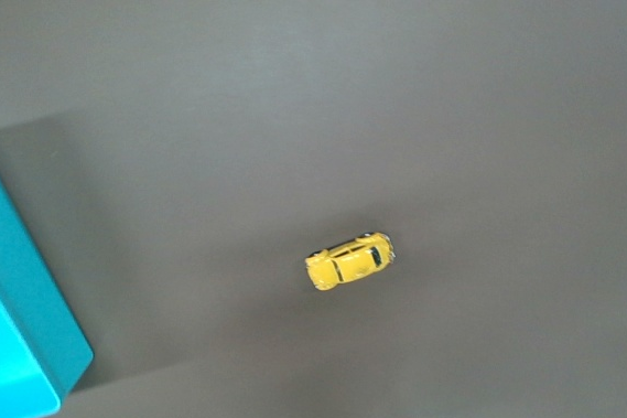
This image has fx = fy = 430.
the teal bin @ (x=35, y=350) to the yellow car @ (x=363, y=256) straight line (m): 0.378
width across the yellow car (m): 0.047
the teal bin range from camera (m): 0.463
the yellow car estimated length (m): 0.106
